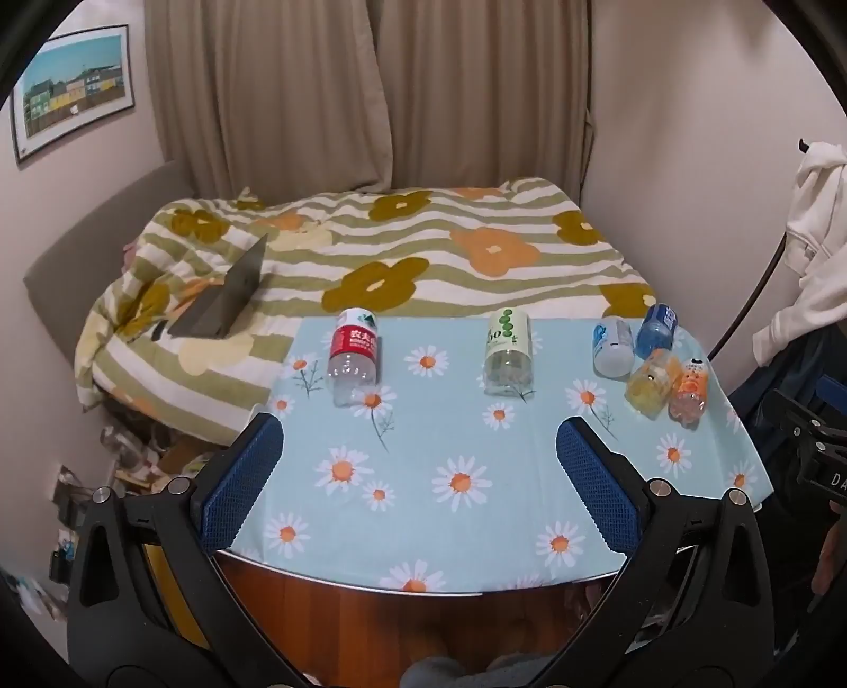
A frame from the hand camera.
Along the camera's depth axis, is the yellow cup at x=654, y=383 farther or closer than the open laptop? closer
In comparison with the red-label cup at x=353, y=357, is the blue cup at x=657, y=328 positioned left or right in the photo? right
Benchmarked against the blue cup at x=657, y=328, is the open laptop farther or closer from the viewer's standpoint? farther
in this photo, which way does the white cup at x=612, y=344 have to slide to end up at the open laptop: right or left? left
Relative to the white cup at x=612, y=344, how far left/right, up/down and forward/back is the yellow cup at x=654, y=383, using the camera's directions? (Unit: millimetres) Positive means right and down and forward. (38, 48, -52)
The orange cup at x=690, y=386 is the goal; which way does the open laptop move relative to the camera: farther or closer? closer
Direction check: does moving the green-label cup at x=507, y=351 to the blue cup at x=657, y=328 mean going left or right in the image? right
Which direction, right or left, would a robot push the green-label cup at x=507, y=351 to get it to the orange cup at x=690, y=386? right
